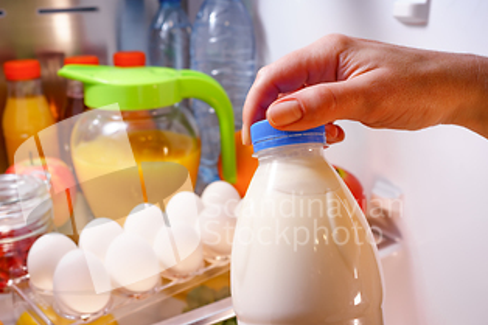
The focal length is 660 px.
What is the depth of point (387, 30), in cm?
64.0
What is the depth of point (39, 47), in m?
0.797
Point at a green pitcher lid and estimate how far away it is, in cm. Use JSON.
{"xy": [157, 95], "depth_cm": 64.1}
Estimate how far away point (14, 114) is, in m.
0.763
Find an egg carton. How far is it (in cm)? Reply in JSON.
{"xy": [114, 308], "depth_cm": 57.3}
